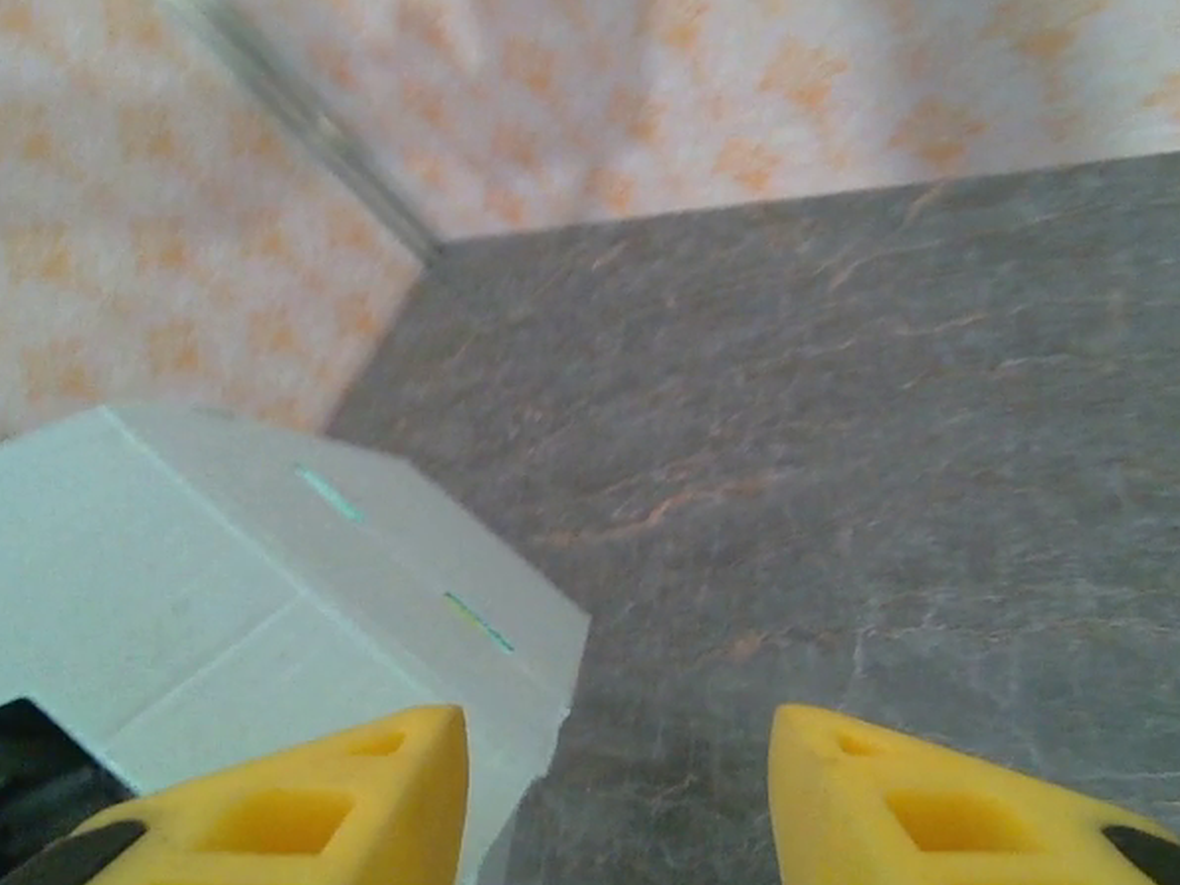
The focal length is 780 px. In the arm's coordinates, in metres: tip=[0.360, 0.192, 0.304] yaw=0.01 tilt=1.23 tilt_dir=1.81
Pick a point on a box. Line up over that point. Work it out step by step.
Box: at (216, 589)
Where the gripper would land: below the image
Gap right in the image ≈ -0.067 m
Gap up in the image ≈ 0.032 m
Image right, in the arm's axes = (cos(yaw), sin(yaw)) = (cos(0.01), sin(0.01)) = (1.000, 0.010)
Image up, in the arm's axes = (-sin(yaw), cos(yaw)) = (-0.010, 1.000)
Move = gap right × image right + gap up × image up = -0.067 × (1.000, 0.010) + 0.032 × (-0.010, 1.000) = (-0.067, 0.031) m
New position = tip + move = (0.360, 0.192) + (-0.067, 0.031) = (0.293, 0.223) m
Distance to move = √((-0.067)² + 0.031²) = 0.074 m
Lined up before moving (within 0.02 m)? 0.074 ≥ 0.02, so no
